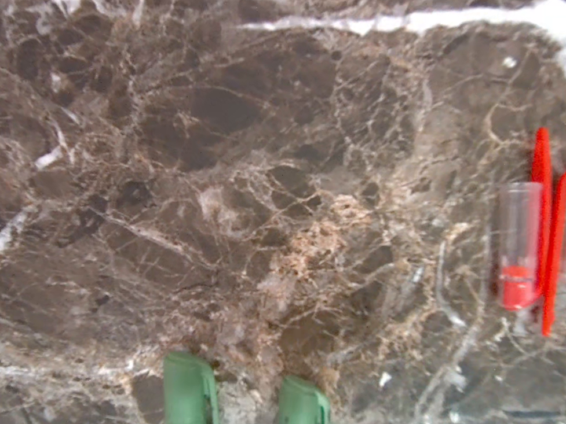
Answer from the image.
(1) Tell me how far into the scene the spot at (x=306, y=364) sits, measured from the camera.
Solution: Roughly 5.1 inches from the viewpoint.
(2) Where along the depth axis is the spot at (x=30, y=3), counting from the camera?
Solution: 5.6 inches.
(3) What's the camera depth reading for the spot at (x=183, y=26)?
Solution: Roughly 5.4 inches from the viewpoint.
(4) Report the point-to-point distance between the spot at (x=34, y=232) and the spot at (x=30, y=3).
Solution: They're about 3.1 inches apart.
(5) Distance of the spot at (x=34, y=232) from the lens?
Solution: About 5.5 inches from the camera.
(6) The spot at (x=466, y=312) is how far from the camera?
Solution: Depth: 5.0 inches.
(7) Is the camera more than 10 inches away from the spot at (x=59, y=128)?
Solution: No.
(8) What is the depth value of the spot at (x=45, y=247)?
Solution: That's 5.5 inches.
